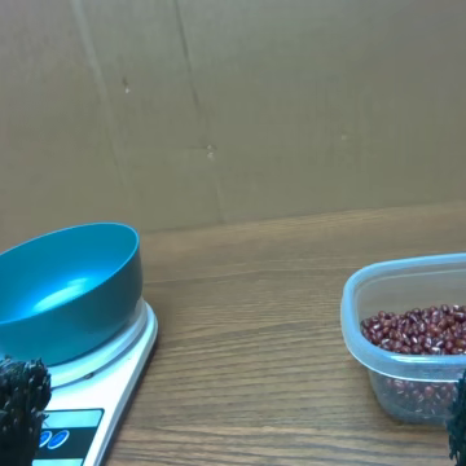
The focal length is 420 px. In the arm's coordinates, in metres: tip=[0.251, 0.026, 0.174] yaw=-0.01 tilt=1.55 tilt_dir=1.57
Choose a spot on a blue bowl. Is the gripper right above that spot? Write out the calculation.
Blue bowl: at (30, 298)
Spot straight below the gripper: below the picture
Gap right in the picture ≈ -0.261 m
Gap up in the picture ≈ 0.283 m
Picture right, in the arm's axes = (cos(yaw), sin(yaw)) = (cos(-0.01), sin(-0.01)) = (1.000, -0.010)
Picture up, in the arm's axes = (-sin(yaw), cos(yaw)) = (0.010, 1.000)
Move = gap right × picture right + gap up × picture up = -0.261 × (1.000, -0.010) + 0.283 × (0.010, 1.000) = (-0.258, 0.286) m
Target = tip + move = (0.251, 0.026) + (-0.258, 0.286) = (-0.007, 0.312) m
Length of the move = √((-0.258)² + 0.286²) = 0.385 m
Lined up (within 0.02 m)? 0.385 ≥ 0.02, so no
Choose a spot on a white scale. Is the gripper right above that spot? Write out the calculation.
White scale: at (96, 379)
Spot straight below the gripper: below the picture
Gap right in the picture ≈ -0.164 m
Gap up in the picture ≈ 0.186 m
Picture right, in the arm's axes = (cos(yaw), sin(yaw)) = (cos(-0.01), sin(-0.01)) = (1.000, -0.010)
Picture up, in the arm's axes = (-sin(yaw), cos(yaw)) = (0.010, 1.000)
Move = gap right × picture right + gap up × picture up = -0.164 × (1.000, -0.010) + 0.186 × (0.010, 1.000) = (-0.162, 0.188) m
Target = tip + move = (0.251, 0.026) + (-0.162, 0.188) = (0.089, 0.214) m
Length of the move = √((-0.162)² + 0.188²) = 0.248 m
Lined up (within 0.02 m)? 0.248 ≥ 0.02, so no
